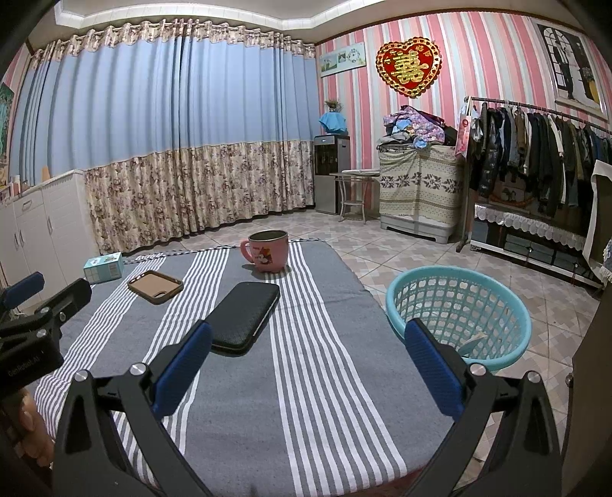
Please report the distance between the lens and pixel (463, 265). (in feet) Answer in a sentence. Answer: Judging by eye, pixel (463, 265) is 4.7 feet from the camera.
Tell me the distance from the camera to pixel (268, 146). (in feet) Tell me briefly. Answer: The distance from the camera to pixel (268, 146) is 8.7 feet.
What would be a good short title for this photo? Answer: Robot grippers in a cozy room
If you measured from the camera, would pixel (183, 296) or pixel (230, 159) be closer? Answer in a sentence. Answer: Measured from the camera, the closer of pixel (183, 296) and pixel (230, 159) is pixel (183, 296).
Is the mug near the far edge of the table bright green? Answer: No, the mug is pink or reddish on the outside, not green.
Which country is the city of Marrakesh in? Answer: Marrakesh is in Morocco.
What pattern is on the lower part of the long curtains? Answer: The lower part of the curtains has a floral pattern on a beige background.
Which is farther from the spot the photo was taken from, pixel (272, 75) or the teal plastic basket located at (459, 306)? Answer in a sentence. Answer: Between pixel (272, 75) and the teal plastic basket located at (459, 306), the one lying at greater depth is pixel (272, 75).
